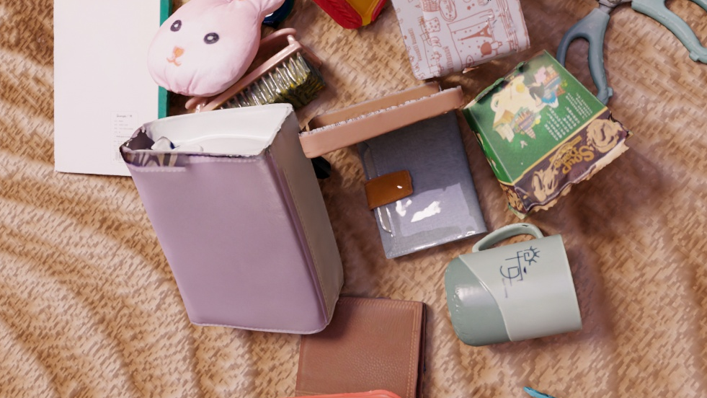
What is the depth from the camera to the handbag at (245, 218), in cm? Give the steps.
Opposite edges: (207, 111), (284, 333)
Physical span across the view ~ 20.8 cm
Span in the image = sqrt((284 - 207)**2 + (333 - 111)**2) = 235 px
Focal length ~ 660 px
Depth = focal length * physical span / span in the image = 660 * 20.8 / 235 = 58.4 cm
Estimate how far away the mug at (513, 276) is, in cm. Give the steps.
Opposite edges: (446, 297), (571, 272)
Physical span across the view ~ 11.3 cm
Span in the image = sqrt((571 - 446)**2 + (297 - 272)**2) = 127 px
Depth = focal length * physical span / span in the image = 660 * 11.3 / 127 = 58.7 cm
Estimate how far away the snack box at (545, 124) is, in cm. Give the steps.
Opposite edges: (509, 205), (621, 123)
Physical span across the view ~ 11.9 cm
Span in the image = sqrt((621 - 509)**2 + (205 - 123)**2) = 139 px
Depth = focal length * physical span / span in the image = 660 * 11.9 / 139 = 56.5 cm
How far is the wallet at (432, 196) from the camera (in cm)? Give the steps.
Opposite edges: (404, 127), (437, 245)
Physical span across the view ~ 11.8 cm
Span in the image = sqrt((437 - 404)**2 + (245 - 127)**2) = 123 px
Depth = focal length * physical span / span in the image = 660 * 11.8 / 123 = 63.3 cm
